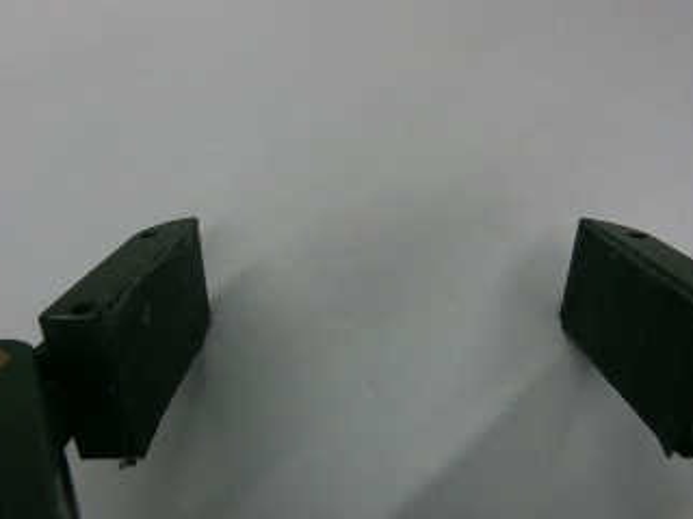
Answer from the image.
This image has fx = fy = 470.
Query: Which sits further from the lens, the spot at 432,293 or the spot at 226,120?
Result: The spot at 226,120
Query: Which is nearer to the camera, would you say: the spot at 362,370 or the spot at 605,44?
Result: The spot at 362,370
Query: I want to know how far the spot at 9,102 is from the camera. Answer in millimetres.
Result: 131 millimeters
